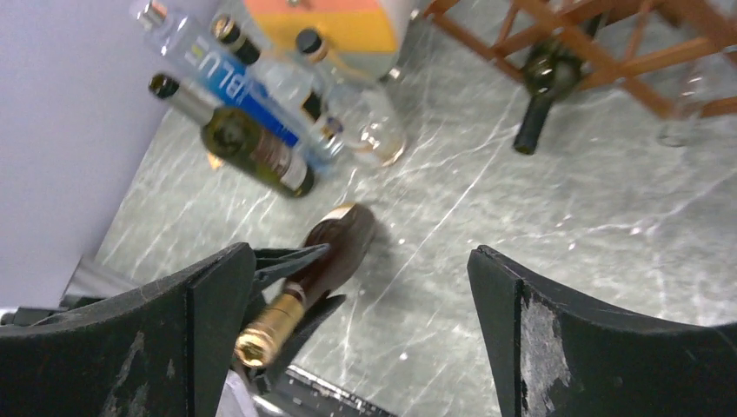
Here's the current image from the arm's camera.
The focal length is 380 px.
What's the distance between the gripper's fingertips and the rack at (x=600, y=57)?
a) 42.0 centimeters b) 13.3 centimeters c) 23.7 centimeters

a) 42.0 centimeters

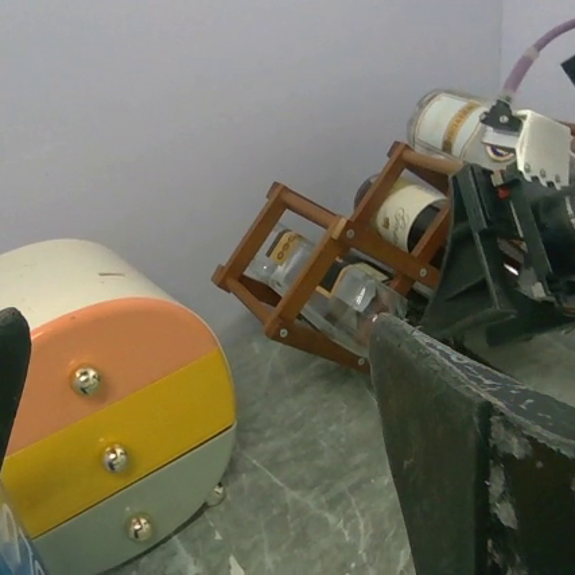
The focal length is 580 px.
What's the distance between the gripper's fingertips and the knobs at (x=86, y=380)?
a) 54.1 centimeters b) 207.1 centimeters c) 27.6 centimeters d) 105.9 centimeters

c) 27.6 centimeters

